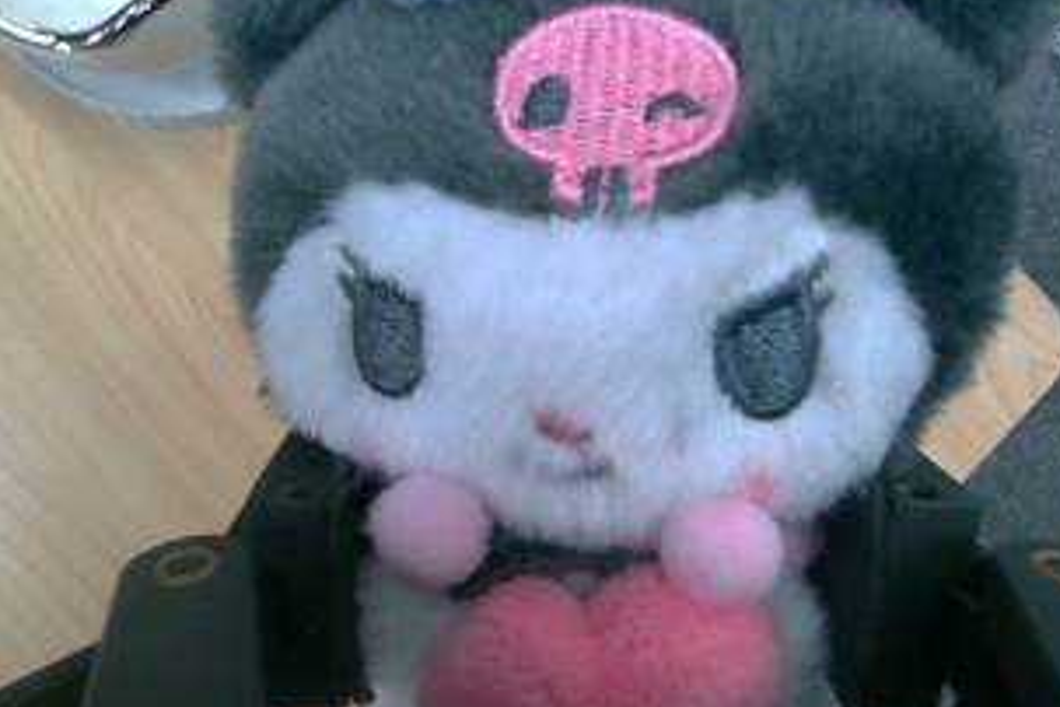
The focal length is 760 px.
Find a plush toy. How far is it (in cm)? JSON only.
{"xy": [627, 180], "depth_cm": 6.4}
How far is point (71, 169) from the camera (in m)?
0.309
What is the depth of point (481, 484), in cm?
7.3
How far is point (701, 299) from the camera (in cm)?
6.6
